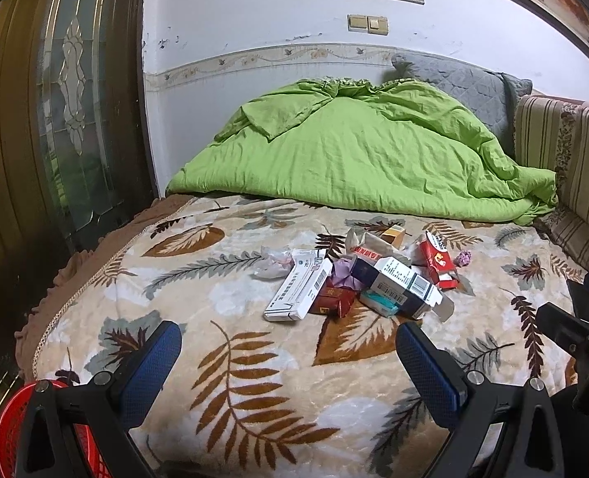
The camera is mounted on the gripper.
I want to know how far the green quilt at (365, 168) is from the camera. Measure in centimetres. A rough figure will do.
I'd say 68 centimetres.

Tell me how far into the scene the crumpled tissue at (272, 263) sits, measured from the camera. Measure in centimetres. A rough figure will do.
It's 36 centimetres away.

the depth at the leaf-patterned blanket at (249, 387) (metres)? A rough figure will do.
That's 0.22 metres.

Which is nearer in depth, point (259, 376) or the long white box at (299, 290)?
The nearer one is point (259, 376).

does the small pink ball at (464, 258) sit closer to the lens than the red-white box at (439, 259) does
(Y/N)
N

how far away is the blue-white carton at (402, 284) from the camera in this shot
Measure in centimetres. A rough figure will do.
29 centimetres or so.

